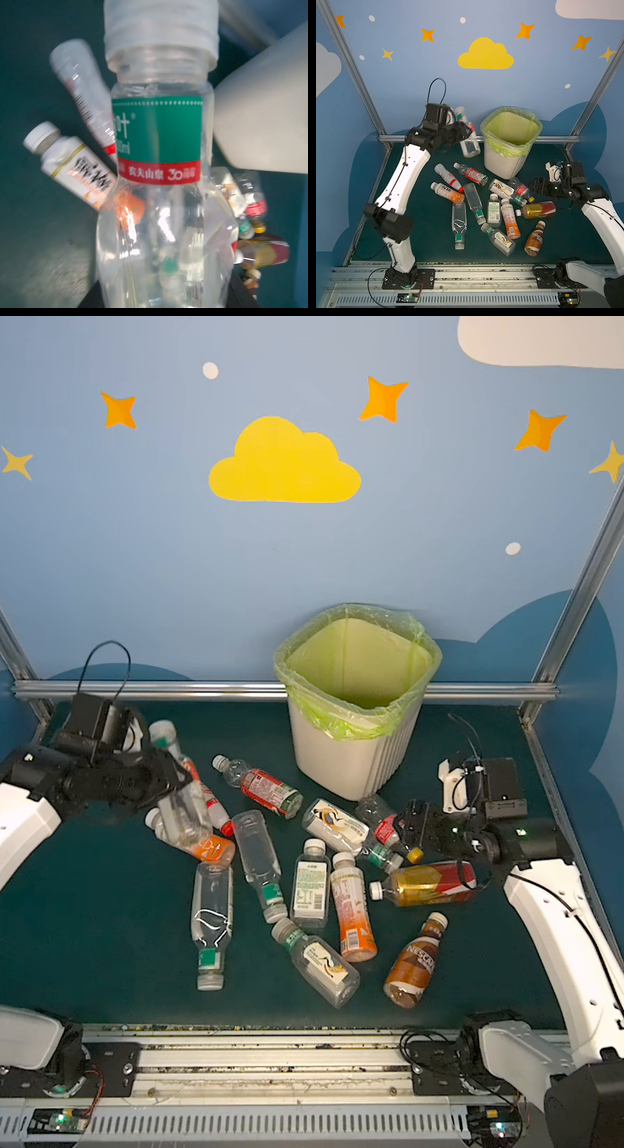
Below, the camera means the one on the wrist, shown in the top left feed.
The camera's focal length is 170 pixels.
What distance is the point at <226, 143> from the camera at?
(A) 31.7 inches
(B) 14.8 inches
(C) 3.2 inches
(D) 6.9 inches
B
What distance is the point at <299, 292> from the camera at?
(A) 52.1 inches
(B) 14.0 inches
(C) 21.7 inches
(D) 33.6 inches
C
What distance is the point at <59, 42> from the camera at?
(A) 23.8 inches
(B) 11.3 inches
B
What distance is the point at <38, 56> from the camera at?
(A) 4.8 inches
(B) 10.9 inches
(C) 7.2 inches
B
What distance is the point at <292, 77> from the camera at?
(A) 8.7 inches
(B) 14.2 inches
A
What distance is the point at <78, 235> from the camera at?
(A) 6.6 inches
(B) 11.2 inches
B
